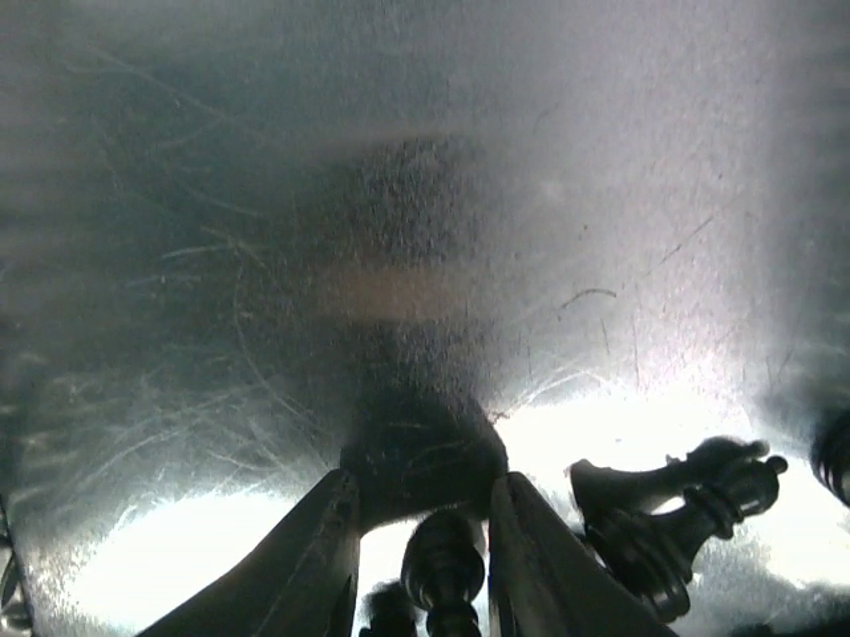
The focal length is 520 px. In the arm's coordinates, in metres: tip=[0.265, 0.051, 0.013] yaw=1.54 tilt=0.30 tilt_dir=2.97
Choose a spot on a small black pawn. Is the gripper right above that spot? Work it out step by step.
Small black pawn: pixel (441, 564)
Spot straight below the gripper: (432, 487)
Gap right in the picture ≈ 0.001 m
Gap up in the picture ≈ -0.012 m
Picture right, in the arm's axes = (cos(yaw), sin(yaw)) = (cos(1.54), sin(1.54)) = (0.031, 1.000)
Picture up, in the arm's axes = (-sin(yaw), cos(yaw)) = (-1.000, 0.031)
Move = gap right × picture right + gap up × picture up = 0.001 × (0.031, 1.000) + (-0.012) × (-1.000, 0.031) = (0.012, 0.001) m
New position = tip + move = (0.265, 0.051) + (0.012, 0.001) = (0.277, 0.052) m
Length of the move = √(0.012² + 0.001²) = 0.012 m
Lined up (within 0.02 m)? 0.012 < 0.02, so yes
